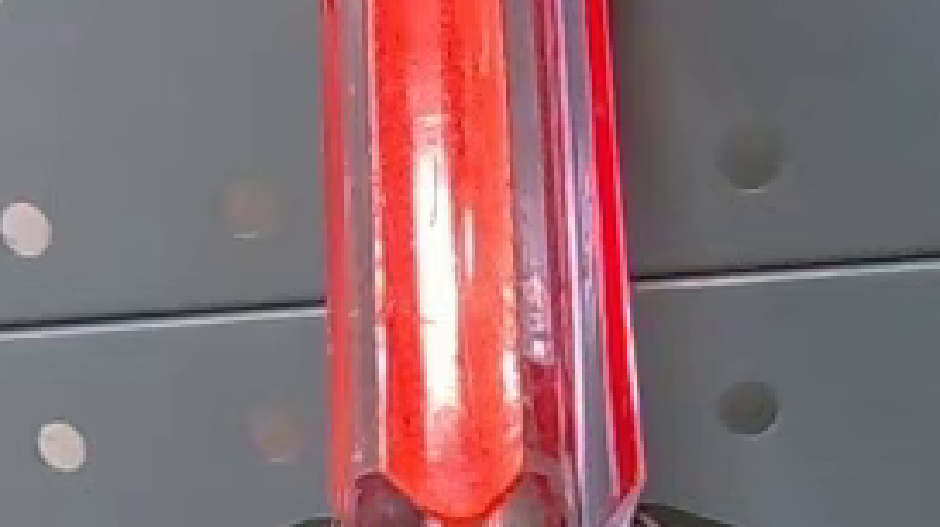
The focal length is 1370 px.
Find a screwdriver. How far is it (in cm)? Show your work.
Location: (483, 394)
Endpoints: (331, 474), (641, 467)
Apparent size = sqrt((641 - 331)^2 + (474 - 467)^2) = 310 px
Actual size: about 2.3 cm
Depth = focal length * actual size / apparent size = 1370 * 2.3 / 310 = 10.2 cm
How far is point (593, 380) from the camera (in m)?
0.10
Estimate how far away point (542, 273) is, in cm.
9.9
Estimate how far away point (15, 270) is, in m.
0.14
